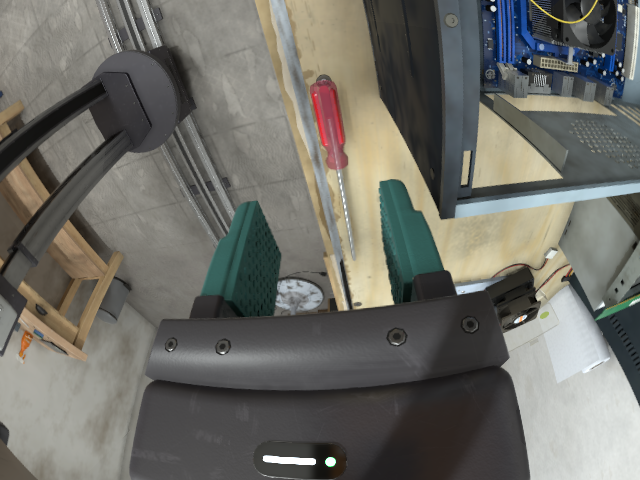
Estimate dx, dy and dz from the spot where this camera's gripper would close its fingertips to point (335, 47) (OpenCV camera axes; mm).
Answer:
(11, -157, 72)

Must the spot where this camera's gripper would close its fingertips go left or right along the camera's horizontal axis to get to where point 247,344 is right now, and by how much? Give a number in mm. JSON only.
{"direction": "left", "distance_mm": 20}

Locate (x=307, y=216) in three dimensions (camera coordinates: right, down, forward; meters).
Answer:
(-0.068, -0.128, 1.533)

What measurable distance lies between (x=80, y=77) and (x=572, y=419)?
2320 millimetres

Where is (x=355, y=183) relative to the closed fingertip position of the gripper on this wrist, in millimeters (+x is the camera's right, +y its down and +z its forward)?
(37, -54, 176)

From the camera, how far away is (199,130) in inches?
45.03

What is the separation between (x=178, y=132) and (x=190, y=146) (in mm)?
101

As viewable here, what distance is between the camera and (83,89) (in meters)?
0.63

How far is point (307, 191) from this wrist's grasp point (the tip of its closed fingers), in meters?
1.30

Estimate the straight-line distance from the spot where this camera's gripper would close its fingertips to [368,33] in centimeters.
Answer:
18.2

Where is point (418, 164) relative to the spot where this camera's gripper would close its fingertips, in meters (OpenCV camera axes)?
(0.051, -0.032, 0.010)

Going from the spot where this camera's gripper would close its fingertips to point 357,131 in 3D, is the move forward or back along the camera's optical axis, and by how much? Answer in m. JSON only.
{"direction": "forward", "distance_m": 0.131}

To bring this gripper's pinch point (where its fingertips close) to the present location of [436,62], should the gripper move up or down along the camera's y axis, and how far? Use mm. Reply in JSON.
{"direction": "up", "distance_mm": 50}

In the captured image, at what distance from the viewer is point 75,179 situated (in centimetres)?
64.1

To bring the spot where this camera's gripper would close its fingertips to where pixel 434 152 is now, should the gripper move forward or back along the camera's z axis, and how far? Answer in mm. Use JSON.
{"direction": "back", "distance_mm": 25}

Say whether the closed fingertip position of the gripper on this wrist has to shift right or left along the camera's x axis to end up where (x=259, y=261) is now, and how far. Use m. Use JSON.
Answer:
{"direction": "left", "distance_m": 0.027}

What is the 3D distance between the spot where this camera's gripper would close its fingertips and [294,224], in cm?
145.6

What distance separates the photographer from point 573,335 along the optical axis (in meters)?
0.41

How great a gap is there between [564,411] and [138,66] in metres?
1.74

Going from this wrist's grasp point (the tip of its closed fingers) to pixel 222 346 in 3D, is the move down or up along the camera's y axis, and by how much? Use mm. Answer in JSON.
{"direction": "down", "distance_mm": 36}
